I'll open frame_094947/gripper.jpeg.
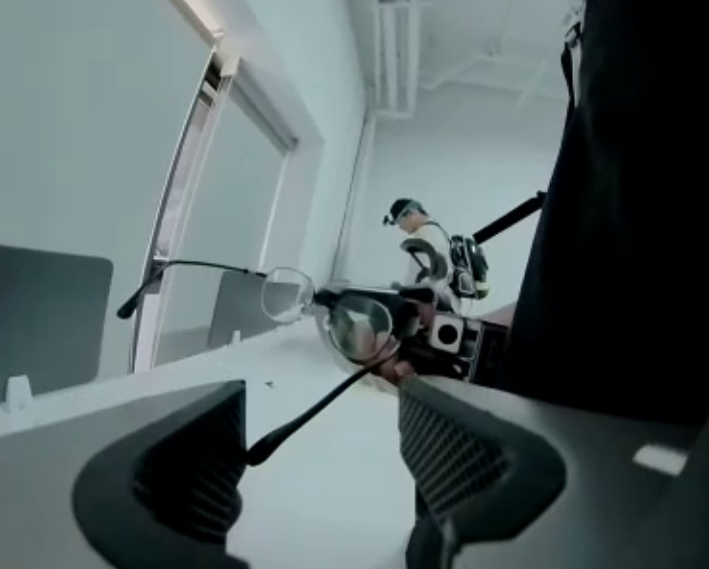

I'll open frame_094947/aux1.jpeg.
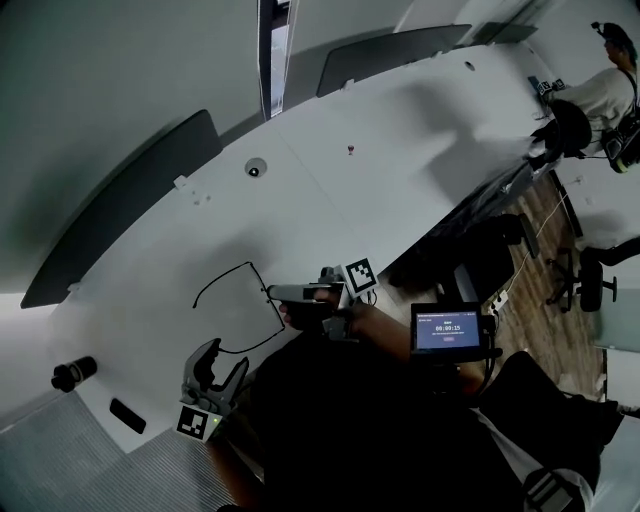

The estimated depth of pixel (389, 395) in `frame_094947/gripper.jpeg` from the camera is 89 cm.
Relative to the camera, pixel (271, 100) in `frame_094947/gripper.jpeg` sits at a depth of 113 cm.
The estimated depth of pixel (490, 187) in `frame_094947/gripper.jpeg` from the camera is 265 cm.
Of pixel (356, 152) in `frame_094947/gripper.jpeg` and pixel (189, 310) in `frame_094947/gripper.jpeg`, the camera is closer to pixel (189, 310) in `frame_094947/gripper.jpeg`.
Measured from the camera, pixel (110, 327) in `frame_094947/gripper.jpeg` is 63 cm away.
